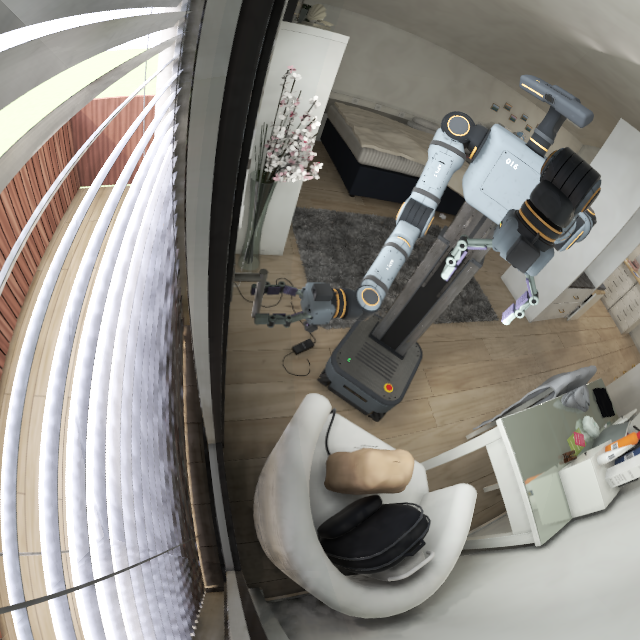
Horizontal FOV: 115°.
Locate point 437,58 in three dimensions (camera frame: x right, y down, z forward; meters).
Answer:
(1.460, -3.250, 2.841)

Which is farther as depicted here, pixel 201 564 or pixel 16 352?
pixel 16 352

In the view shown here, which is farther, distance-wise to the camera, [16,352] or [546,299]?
[546,299]

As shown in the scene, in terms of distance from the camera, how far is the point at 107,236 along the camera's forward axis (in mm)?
1870

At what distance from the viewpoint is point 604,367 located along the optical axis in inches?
106.57

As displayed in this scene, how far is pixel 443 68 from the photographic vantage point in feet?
9.715

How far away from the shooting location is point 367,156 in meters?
2.579

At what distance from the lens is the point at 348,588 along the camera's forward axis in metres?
0.549

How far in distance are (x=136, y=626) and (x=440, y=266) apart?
4.370 feet

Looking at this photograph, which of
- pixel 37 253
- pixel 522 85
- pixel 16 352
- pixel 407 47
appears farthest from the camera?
pixel 407 47

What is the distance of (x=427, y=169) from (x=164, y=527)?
3.533 ft

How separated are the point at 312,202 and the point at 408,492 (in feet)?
7.888

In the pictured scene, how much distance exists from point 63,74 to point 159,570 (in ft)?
157.568

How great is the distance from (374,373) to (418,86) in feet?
12.363

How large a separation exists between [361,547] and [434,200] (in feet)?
2.955

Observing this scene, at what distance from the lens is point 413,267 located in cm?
252.9

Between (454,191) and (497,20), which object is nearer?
(497,20)

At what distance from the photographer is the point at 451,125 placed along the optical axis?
0.699 m

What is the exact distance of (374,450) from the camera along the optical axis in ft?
2.491

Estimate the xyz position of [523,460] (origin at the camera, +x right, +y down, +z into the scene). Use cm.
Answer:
(68.1, 47.0, 84.7)

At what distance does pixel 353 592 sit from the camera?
0.544 m

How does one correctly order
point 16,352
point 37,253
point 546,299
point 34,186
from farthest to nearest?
point 546,299
point 37,253
point 34,186
point 16,352

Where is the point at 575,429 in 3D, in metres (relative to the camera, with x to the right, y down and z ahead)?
(1.083, 0.464, 0.993)
